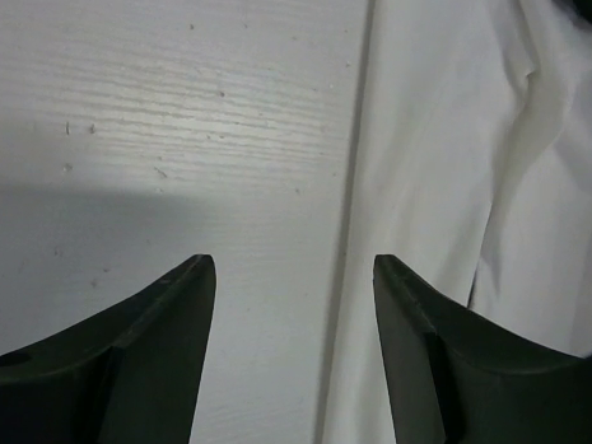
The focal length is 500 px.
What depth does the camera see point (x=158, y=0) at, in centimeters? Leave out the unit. 18.2
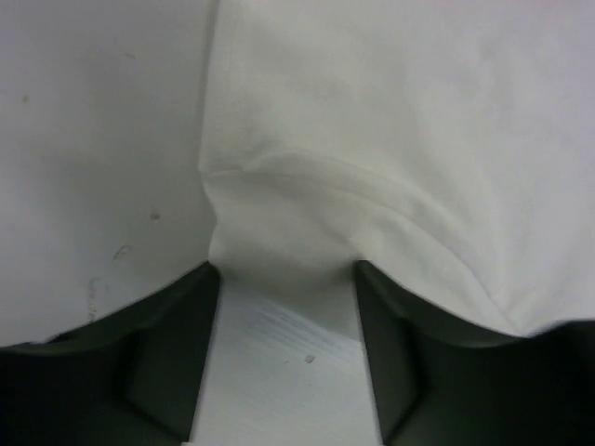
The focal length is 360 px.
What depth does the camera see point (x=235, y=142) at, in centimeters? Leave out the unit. 13.9
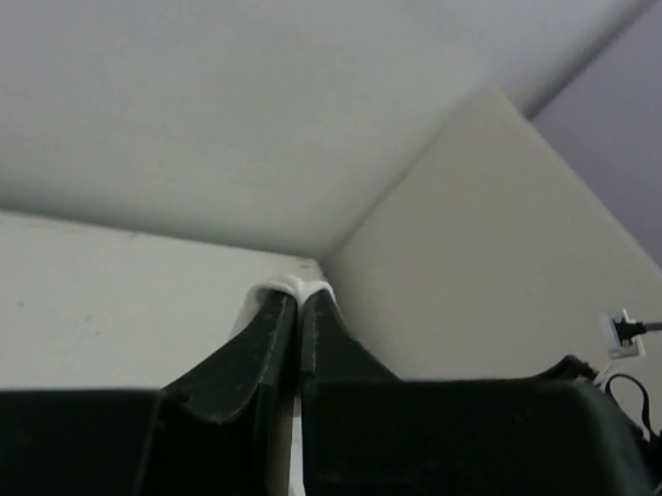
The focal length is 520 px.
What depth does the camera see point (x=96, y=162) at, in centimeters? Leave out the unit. 80.5
